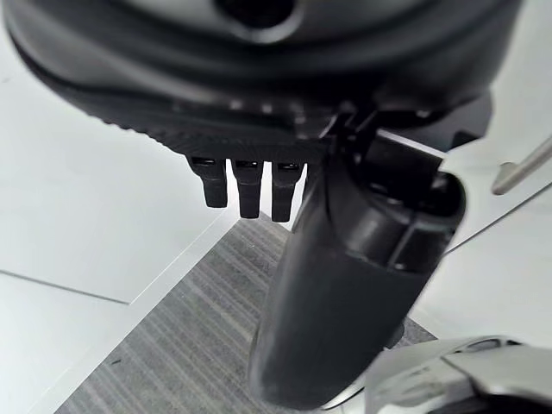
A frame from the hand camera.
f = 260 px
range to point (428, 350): 6.2 inches
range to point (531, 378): 4.0 inches
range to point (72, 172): 14.0 inches
